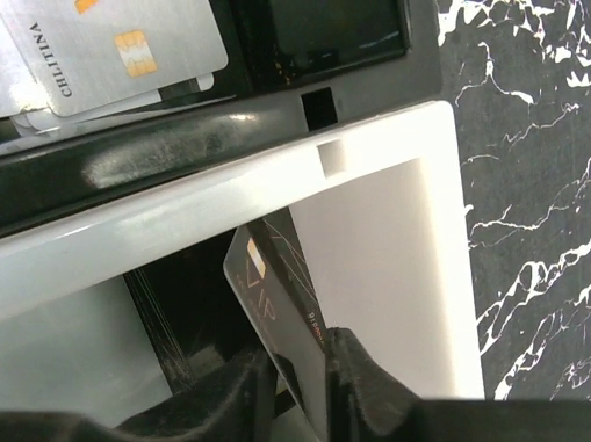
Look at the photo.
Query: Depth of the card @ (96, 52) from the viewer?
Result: 12.2 cm.
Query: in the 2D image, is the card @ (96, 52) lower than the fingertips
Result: No.
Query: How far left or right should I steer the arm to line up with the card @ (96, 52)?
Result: Left 5.3 cm.
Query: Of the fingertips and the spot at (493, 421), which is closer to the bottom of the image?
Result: The spot at (493, 421).
